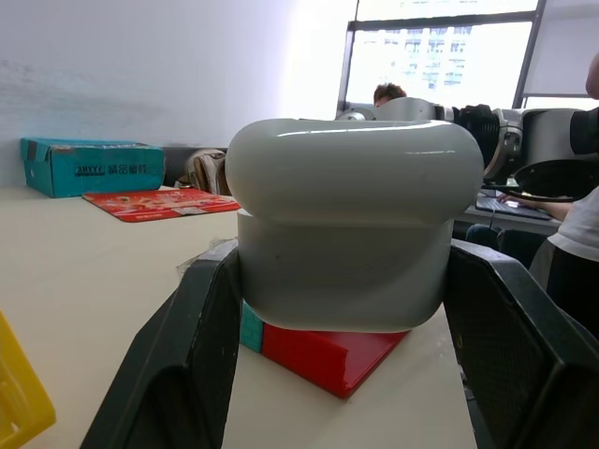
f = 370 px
**Between the spot at (140, 203) and the spot at (211, 255), what's closest to the camera?**
spot at (211, 255)

**Between the spot at (240, 202) and the spot at (400, 374), what's closest to the camera?**
spot at (240, 202)

**Between the spot at (292, 307) and the spot at (531, 154), what's closest to the camera?**
spot at (292, 307)

